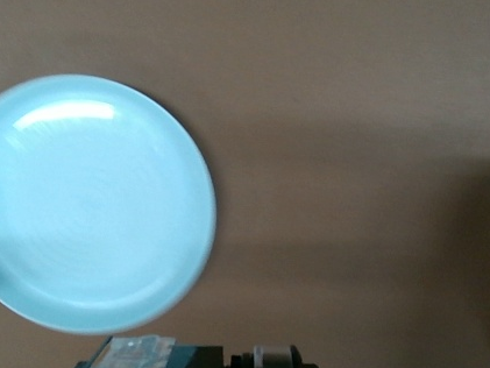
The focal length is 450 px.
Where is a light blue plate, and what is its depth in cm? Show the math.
Location: (83, 204)
Edge pixels: (80, 76), (80, 332)
Span in pixels = 332 - 76 = 256 px
Actual span ≈ 18.7 cm
Distance = focal length * actual span / span in pixels = 450 * 18.7 / 256 = 32.9 cm
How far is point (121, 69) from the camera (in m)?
0.314
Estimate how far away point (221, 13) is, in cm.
30.9
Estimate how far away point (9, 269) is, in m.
0.338
